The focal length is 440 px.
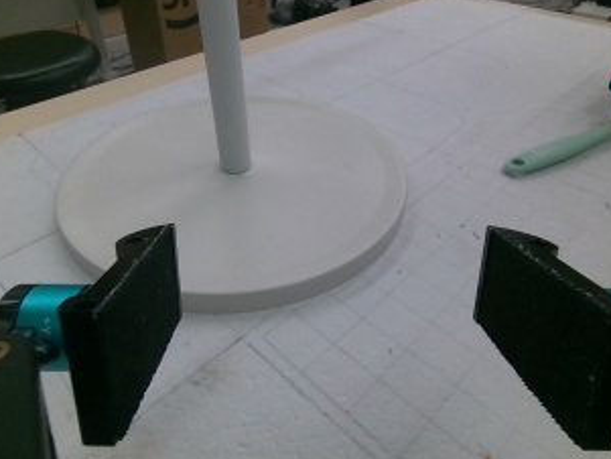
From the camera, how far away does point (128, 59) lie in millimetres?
2078

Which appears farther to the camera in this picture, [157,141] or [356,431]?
[157,141]

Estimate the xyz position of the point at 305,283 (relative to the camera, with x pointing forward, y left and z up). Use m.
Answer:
(0.207, 0.000, -0.025)

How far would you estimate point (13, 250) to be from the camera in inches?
9.06

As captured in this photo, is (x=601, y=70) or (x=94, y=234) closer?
(x=94, y=234)

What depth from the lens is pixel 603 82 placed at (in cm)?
42.3

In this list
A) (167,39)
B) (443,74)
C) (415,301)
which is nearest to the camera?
(415,301)

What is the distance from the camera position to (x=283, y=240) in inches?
8.93

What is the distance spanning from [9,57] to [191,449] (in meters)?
1.155

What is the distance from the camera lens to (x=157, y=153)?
28.8cm

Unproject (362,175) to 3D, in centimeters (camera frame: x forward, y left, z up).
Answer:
(27.4, -3.5, 3.3)

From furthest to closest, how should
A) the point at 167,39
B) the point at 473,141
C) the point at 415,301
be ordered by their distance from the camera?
1. the point at 167,39
2. the point at 473,141
3. the point at 415,301

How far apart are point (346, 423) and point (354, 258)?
0.260ft

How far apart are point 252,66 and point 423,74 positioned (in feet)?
0.548

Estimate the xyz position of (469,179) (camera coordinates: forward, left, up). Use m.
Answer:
(0.292, -0.107, 0.032)

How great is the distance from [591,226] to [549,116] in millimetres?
145

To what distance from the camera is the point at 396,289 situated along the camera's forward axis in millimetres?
217

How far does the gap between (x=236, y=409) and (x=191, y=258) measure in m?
0.078

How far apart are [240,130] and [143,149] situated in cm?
8.0

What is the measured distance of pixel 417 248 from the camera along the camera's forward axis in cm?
24.0

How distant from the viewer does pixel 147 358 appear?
8.3 cm

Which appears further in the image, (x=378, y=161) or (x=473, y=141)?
(x=473, y=141)

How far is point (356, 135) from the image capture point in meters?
0.311
